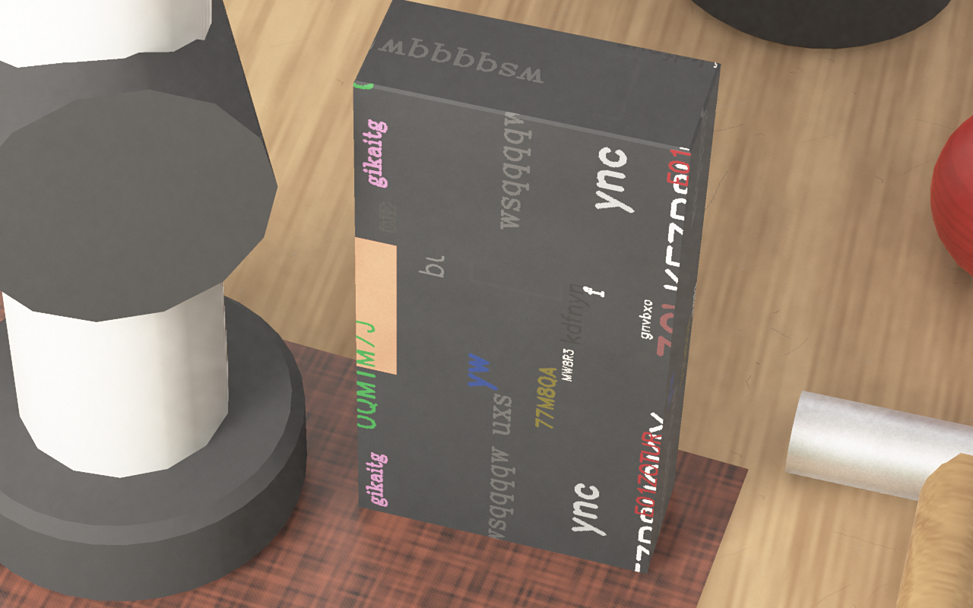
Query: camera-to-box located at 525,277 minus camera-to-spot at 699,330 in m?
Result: -0.15 m
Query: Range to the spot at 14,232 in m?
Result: 0.75 m
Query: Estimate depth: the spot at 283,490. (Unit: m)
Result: 0.87 m
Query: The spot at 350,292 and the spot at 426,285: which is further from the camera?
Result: The spot at 350,292
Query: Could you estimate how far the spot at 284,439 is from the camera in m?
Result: 0.87 m
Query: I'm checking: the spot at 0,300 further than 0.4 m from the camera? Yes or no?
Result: Yes
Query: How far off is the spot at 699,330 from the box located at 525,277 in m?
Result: 0.16 m
